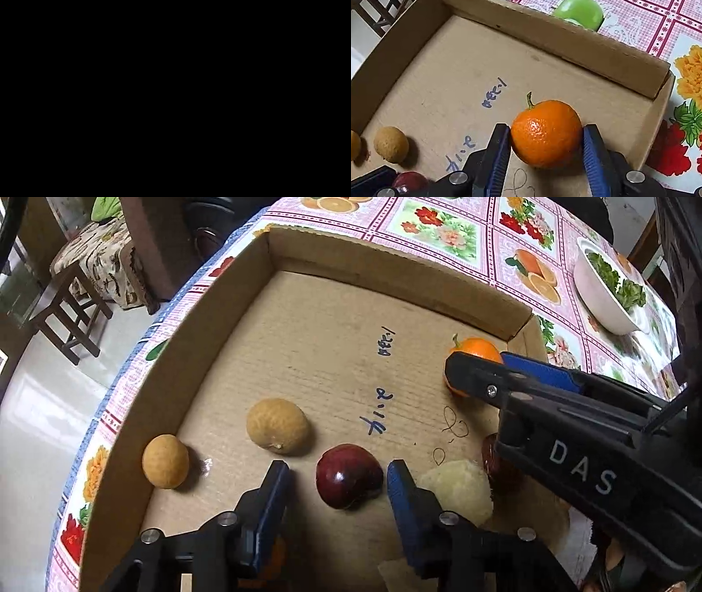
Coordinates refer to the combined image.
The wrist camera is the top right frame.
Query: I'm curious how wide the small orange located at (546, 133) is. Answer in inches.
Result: Approx. 1.4 inches.
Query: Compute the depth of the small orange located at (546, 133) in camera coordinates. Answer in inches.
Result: Approx. 4.4 inches.
